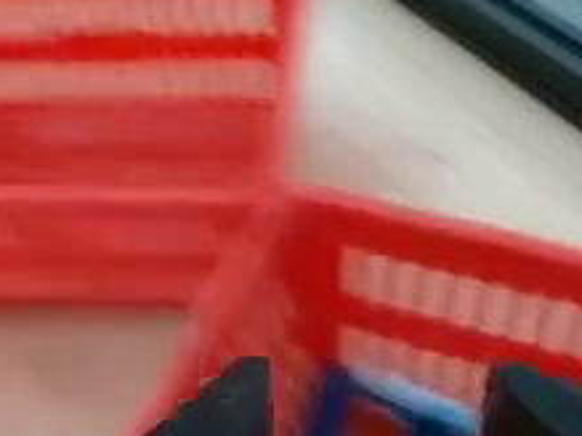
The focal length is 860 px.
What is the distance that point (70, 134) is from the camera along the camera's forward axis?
305 mm

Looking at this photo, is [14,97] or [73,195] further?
[14,97]

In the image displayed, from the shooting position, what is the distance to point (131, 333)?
24.4cm

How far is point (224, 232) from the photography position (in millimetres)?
205

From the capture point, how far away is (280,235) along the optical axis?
191 millimetres

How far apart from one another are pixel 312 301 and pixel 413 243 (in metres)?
0.031

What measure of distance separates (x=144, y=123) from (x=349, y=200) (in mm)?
135

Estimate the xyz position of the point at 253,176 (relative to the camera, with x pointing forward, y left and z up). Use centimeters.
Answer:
(28.6, 1.2, 1.3)

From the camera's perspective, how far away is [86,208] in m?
0.202

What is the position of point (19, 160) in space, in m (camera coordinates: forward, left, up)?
(0.301, 0.095, 0.020)

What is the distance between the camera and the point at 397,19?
0.346 m

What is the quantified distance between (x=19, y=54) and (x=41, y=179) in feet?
0.144

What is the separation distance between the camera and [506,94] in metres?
0.309

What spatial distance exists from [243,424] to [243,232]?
0.121m

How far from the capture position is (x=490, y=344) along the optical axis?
19.5 centimetres

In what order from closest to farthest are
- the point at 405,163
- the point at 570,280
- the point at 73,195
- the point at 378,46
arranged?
the point at 570,280 < the point at 73,195 < the point at 405,163 < the point at 378,46

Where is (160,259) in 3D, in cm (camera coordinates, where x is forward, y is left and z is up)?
(22.0, 3.3, -1.1)

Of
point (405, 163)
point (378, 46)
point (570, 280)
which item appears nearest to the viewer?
point (570, 280)

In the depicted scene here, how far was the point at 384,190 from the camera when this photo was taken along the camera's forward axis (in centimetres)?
28.0

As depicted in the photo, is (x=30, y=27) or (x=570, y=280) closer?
(x=570, y=280)

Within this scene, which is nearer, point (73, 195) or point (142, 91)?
point (73, 195)

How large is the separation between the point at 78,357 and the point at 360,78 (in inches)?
5.86

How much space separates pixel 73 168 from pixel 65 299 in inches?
2.63
